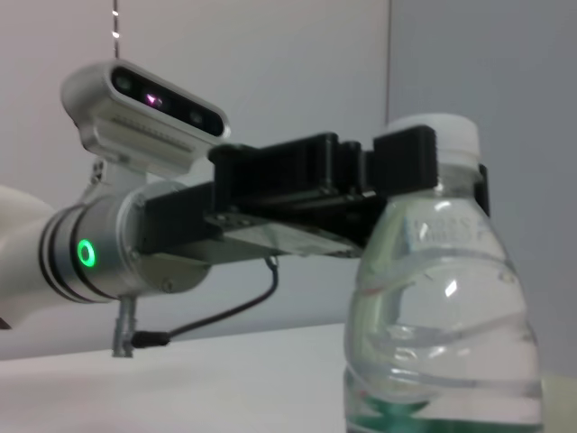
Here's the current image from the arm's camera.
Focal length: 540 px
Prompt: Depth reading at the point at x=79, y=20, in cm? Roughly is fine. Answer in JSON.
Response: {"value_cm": 62}

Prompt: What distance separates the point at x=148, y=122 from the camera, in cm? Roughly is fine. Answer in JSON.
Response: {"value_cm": 27}

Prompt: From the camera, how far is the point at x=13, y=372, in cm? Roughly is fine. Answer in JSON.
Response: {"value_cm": 60}

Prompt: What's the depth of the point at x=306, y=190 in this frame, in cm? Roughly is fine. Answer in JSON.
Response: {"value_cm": 15}

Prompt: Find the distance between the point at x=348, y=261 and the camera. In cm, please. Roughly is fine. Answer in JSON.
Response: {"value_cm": 81}

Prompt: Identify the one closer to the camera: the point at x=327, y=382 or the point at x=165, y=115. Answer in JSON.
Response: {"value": "point at x=165, y=115"}

